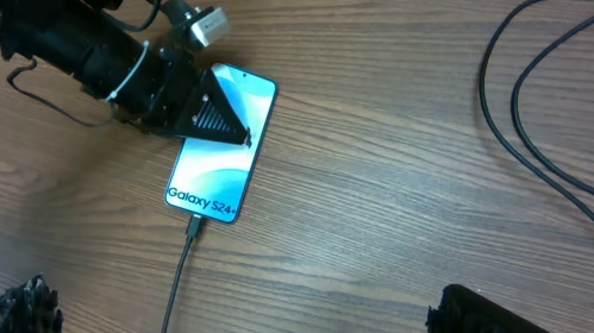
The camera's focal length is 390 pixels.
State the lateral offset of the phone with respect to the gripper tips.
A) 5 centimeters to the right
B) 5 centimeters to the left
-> B
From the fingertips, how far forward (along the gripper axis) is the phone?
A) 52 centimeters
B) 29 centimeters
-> B
